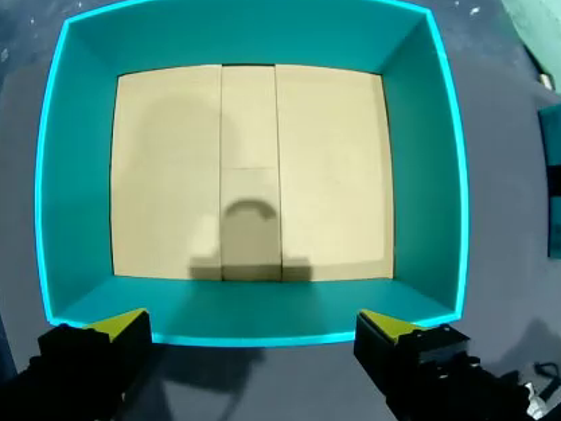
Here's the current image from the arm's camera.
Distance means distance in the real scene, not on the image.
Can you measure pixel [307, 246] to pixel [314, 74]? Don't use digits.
Two hundred thirteen millimetres
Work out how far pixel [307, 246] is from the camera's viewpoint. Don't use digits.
Three hundred twenty-eight millimetres
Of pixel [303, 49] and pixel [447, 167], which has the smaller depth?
Pixel [447, 167]
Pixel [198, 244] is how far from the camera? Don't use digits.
Three hundred eighteen millimetres
